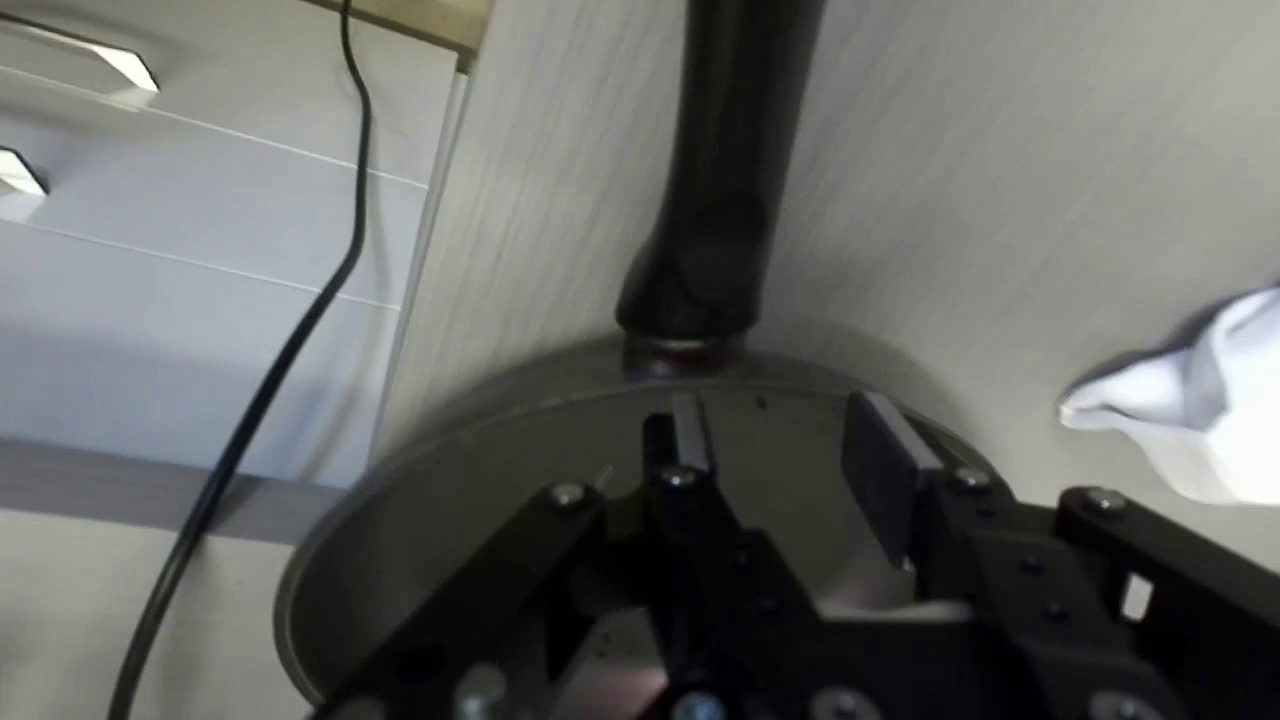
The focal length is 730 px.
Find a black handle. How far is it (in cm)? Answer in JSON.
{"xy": [695, 278], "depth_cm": 20.6}
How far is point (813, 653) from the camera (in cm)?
8.0
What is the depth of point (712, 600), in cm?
9.2
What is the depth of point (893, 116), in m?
0.241
